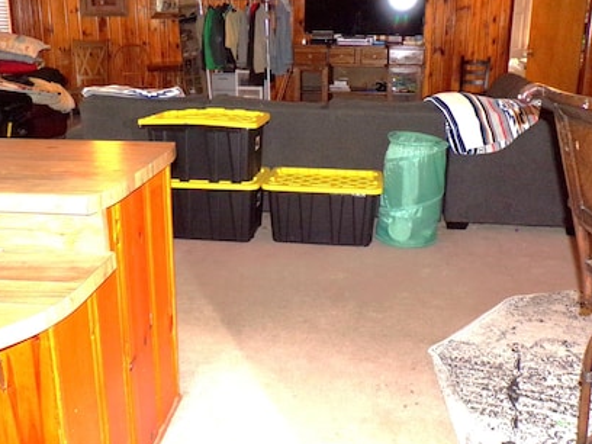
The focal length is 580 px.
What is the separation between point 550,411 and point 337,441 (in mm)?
698

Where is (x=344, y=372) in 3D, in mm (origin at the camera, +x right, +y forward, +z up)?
(175, 2100, -533)

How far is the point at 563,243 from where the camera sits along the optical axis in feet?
11.0

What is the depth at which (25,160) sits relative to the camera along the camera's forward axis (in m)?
1.47

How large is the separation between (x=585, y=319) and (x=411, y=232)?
40.2 inches

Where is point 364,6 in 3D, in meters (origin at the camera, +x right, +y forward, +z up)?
(0.84, 6.90, 2.63)

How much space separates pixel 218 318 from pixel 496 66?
6.02 meters

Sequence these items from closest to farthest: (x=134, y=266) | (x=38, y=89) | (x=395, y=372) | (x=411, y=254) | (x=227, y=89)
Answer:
(x=134, y=266) → (x=395, y=372) → (x=411, y=254) → (x=38, y=89) → (x=227, y=89)

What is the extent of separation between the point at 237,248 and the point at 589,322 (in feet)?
5.82

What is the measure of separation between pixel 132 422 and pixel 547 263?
2.34m

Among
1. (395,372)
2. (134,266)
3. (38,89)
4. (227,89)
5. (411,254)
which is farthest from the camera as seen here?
(227,89)

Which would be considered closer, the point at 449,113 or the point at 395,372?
the point at 395,372

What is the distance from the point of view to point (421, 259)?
3.09 meters

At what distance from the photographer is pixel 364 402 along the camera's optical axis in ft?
6.35

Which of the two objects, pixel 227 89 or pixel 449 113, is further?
pixel 227 89

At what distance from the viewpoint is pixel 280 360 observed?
2173mm

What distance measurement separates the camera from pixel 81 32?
25.0 feet

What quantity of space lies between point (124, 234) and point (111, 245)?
0.09 meters

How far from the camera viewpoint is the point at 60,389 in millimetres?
1086

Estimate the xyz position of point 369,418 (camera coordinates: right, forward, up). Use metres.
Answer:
(0.23, 1.86, -0.62)

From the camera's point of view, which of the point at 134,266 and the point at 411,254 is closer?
the point at 134,266

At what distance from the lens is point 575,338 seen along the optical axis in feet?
7.58

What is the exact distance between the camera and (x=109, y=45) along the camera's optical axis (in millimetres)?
7465
